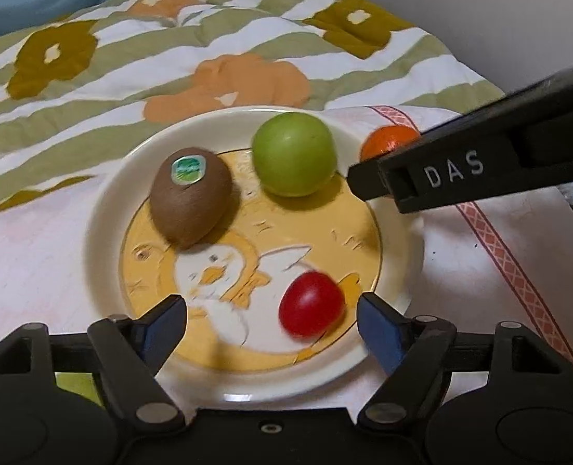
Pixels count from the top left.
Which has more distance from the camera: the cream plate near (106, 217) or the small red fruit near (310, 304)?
the cream plate
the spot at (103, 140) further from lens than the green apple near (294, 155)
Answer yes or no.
yes
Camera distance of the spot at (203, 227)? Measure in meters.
approximately 0.226 m
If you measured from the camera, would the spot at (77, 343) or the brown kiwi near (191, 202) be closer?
the spot at (77, 343)
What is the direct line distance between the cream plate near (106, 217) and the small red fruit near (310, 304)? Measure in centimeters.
approximately 13.8 cm
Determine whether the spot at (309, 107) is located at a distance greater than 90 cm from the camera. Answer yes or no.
no
